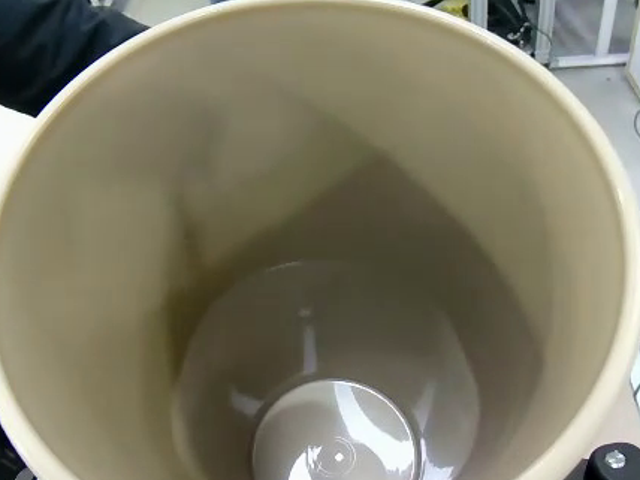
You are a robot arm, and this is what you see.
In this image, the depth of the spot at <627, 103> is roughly 1.9 m.
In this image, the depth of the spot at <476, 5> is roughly 1.8 m.
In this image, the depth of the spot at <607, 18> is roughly 1.9 m.
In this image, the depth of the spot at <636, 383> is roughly 0.6 m.
